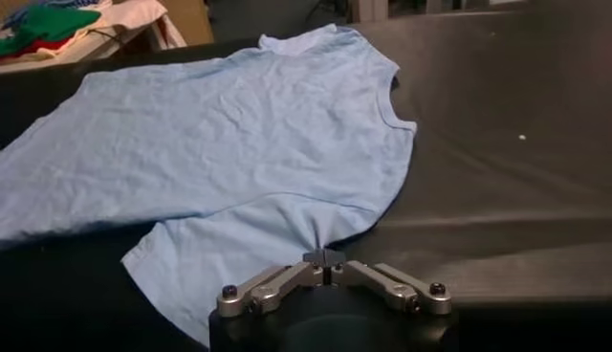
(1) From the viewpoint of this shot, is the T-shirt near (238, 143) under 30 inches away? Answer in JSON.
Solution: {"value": true}
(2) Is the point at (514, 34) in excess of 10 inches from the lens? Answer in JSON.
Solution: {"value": true}
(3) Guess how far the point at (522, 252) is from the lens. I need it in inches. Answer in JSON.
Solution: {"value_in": 9.6}
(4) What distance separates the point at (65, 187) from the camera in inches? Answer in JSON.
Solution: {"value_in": 15.3}
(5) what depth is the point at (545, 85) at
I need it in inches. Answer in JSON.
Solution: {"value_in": 15.3}
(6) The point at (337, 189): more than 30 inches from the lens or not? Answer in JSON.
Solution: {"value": false}
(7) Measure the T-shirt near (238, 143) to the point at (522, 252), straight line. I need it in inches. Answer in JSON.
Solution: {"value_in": 12.4}
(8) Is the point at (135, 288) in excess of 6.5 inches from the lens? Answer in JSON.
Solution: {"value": true}
